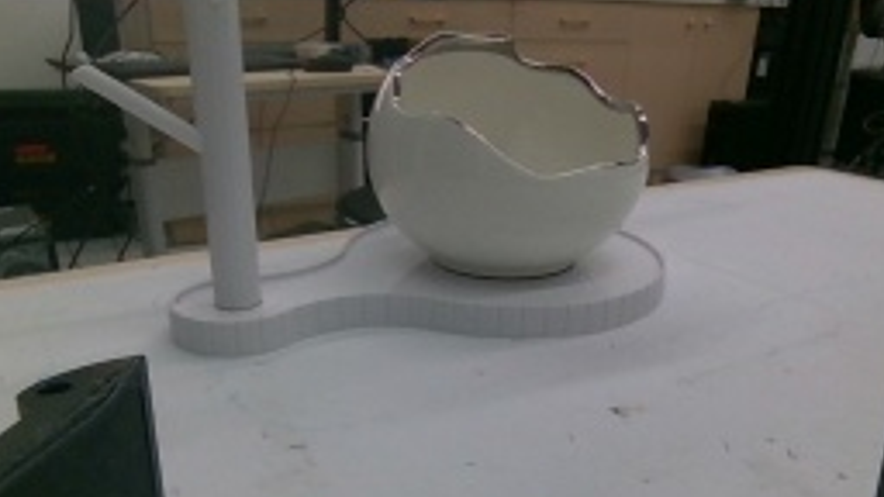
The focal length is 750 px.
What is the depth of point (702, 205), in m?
0.560
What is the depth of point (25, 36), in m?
2.532
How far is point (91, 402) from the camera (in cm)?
7.7
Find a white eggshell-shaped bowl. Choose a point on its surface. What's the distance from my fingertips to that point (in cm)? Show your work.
Where the fingertips would meet: pixel (506, 398), depth ≈ 11.4 cm
White eggshell-shaped bowl: pixel (550, 198), depth ≈ 31.9 cm
Ahead = object depth − fingertip depth = 31.9 − 11.4 = 20.5 cm
Right of the fingertips ≈ 3.6 cm
Down from the fingertips ≈ -7.1 cm
Distance = √(ahead² + right² + down²) = √(20.5² + 3.6² + (-7.1)²) = 22.0 cm
